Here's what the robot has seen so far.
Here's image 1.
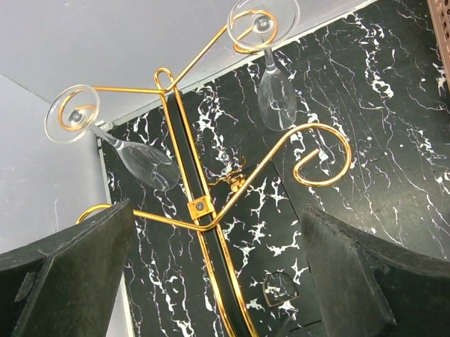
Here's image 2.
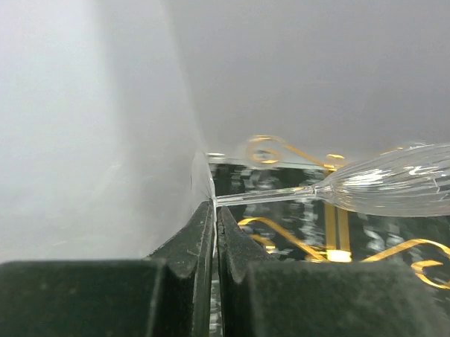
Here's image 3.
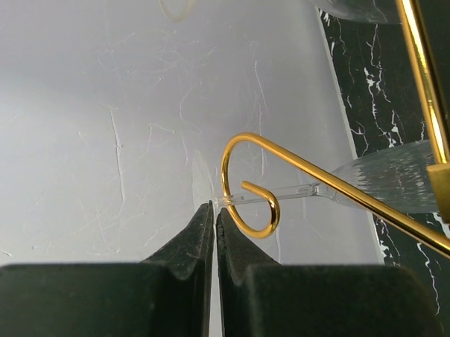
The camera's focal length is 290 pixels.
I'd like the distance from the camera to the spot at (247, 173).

0.396 m.

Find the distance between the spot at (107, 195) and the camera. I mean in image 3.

0.321 m.

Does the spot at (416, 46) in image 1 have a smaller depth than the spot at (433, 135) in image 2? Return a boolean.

True

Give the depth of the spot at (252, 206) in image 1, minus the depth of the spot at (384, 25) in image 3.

0.137 m.

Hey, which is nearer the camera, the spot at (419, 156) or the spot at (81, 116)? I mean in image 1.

The spot at (81, 116).

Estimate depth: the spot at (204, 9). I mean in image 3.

0.396 m.

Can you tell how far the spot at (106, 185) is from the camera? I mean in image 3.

0.322 m.

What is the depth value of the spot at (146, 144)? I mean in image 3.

0.345 m.

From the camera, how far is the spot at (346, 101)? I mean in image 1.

0.525 m.

